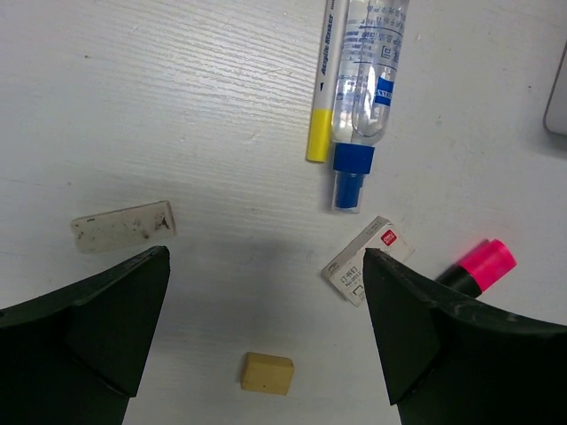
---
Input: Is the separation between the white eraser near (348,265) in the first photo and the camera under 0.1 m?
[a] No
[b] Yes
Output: [a] No
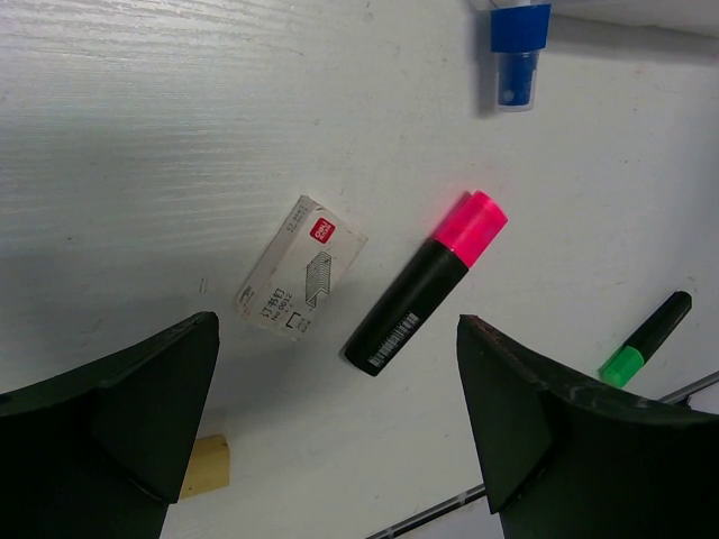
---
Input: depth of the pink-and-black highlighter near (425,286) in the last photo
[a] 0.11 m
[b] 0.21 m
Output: [b] 0.21 m
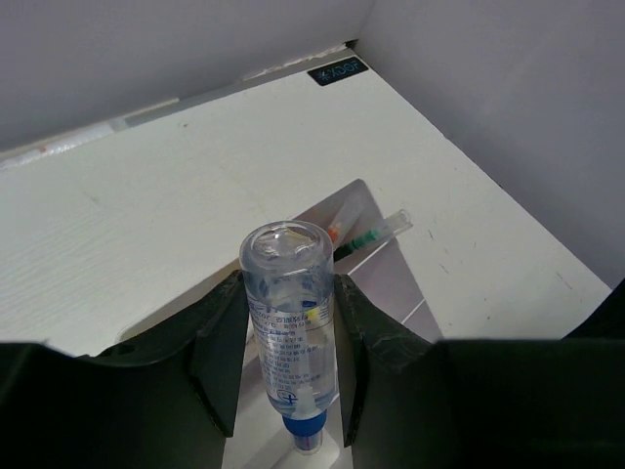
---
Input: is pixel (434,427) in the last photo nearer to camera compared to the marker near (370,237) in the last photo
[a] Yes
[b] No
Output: [a] Yes
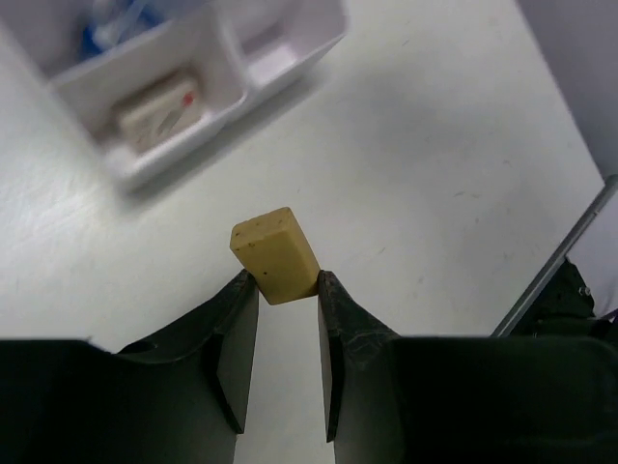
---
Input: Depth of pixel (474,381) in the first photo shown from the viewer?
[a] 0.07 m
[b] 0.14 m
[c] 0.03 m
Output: [a] 0.07 m
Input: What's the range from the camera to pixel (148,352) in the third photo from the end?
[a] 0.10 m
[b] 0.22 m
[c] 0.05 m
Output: [a] 0.10 m
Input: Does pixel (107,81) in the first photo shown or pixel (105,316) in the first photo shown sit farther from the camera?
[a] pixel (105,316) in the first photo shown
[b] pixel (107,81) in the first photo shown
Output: [b] pixel (107,81) in the first photo shown
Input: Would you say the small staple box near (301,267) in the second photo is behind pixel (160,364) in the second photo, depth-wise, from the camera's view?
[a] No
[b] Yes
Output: [b] Yes
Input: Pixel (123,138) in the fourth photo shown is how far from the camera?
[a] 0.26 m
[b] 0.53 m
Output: [a] 0.26 m
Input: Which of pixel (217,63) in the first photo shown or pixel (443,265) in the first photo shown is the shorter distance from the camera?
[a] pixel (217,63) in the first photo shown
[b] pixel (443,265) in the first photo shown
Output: [a] pixel (217,63) in the first photo shown
